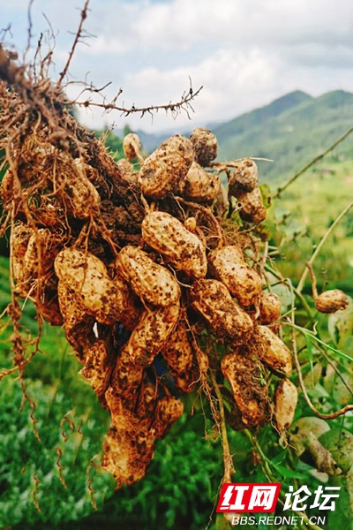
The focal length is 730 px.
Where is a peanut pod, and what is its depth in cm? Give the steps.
Position in the image: (175, 243)
Opposite edges: (146, 215), (206, 272)
Size in pixels = √((206 − 146)² + (272 − 215)²) = 83 px
Actual size ≈ 3.6 cm
Distance from the camera = focal length × actual size ÷ size in pixels = 730 × 3.6 ÷ 83 = 31.7 cm
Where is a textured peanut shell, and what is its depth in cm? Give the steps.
Position in the image: (91, 284)
Opposite edges: (61, 251), (120, 318)
Size in pixels = √((120 − 61)² + (318 − 251)²) = 89 px
Actual size ≈ 3.9 cm
Distance from the camera = focal length × actual size ÷ size in pixels = 730 × 3.9 ÷ 89 = 32.0 cm
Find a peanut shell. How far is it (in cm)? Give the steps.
Position in the image: (247, 388)
Opposite edges: (234, 352), (261, 424)
Size in pixels = √((261 − 234)² + (424 − 352)²) = 77 px
Actual size ≈ 3.5 cm
Distance from the camera = focal length × actual size ÷ size in pixels = 730 × 3.5 ÷ 77 = 33.2 cm
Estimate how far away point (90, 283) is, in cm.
31.8
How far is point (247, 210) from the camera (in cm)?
37.5
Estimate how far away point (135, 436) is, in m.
0.362
